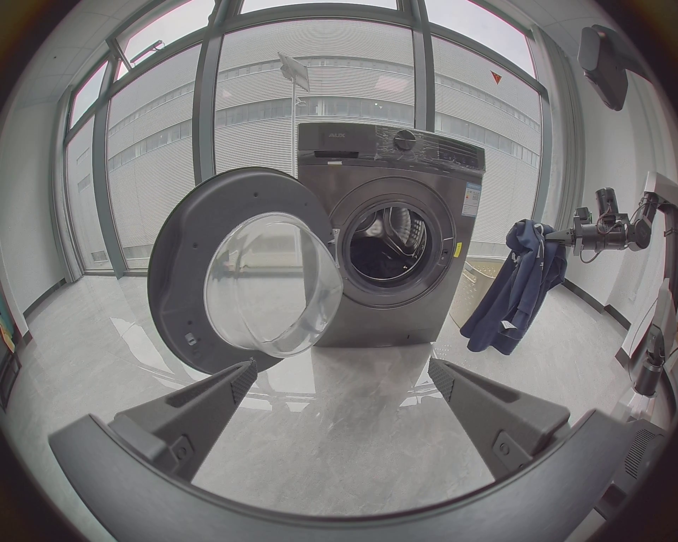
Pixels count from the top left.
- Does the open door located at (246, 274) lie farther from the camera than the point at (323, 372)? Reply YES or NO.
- NO
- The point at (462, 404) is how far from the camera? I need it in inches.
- 2.5 inches
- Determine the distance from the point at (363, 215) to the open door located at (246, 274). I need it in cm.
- 36.8 centimetres
